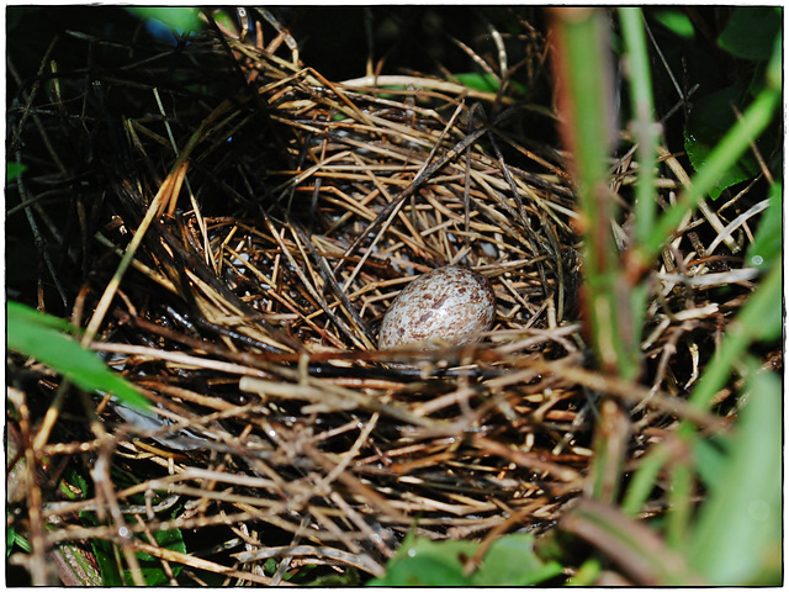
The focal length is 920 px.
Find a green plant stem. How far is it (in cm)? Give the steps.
Position in the image: (592, 181)
Opposite edges: (573, 11), (618, 374)
Span in the image = sqrt((618 - 573)^2 + (374 - 11)^2) = 366 px
Real span ≈ 6.1 cm
Distance = focal length * real span / span in the image = 920 * 6.1 / 366 = 15.3 cm
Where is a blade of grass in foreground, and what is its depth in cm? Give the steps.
Position in the image: (64, 353)
Opposite edges: (6, 310), (146, 408)
Span in the image = sqrt((146 - 6)^2 + (408 - 310)^2) = 171 px
Real span ≈ 3.5 cm
Distance = focal length * real span / span in the image = 920 * 3.5 / 171 = 18.8 cm
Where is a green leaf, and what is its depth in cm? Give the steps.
Position in the image: (745, 496)
Opposite edges: (730, 585), (769, 373)
Span in the image = sqrt((769 - 730)^2 + (585 - 373)^2) = 216 px
Real span ≈ 3.5 cm
Distance = focal length * real span / span in the image = 920 * 3.5 / 216 = 14.9 cm
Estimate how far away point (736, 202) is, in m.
0.272
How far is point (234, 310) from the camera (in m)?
0.268
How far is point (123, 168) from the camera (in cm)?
28.3
